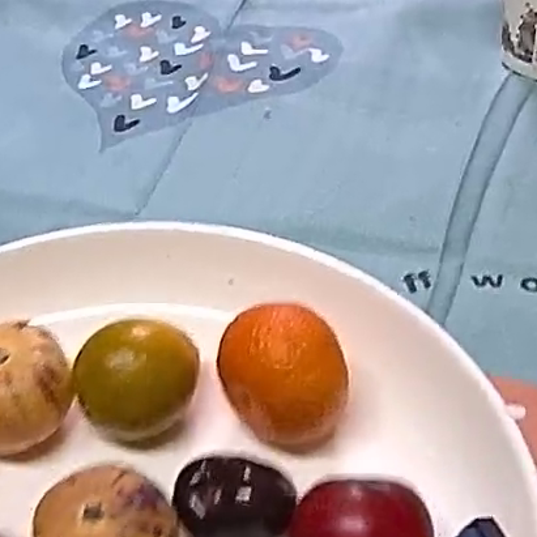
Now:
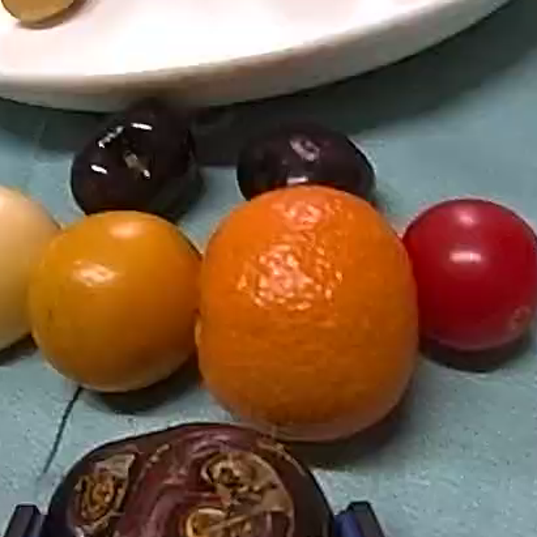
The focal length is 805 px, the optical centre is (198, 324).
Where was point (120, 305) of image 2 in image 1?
out of view
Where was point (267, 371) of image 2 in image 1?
out of view
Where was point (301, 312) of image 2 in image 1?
out of view
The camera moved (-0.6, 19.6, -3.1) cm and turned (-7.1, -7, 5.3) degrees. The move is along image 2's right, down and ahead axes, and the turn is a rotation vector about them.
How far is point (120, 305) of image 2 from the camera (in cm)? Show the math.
Match in image 1: out of view, so can't triangulate
Depth by eye ≈ 15.1 cm
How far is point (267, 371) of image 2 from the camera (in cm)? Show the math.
Match in image 1: out of view, so can't triangulate
Depth by eye ≈ 13.6 cm
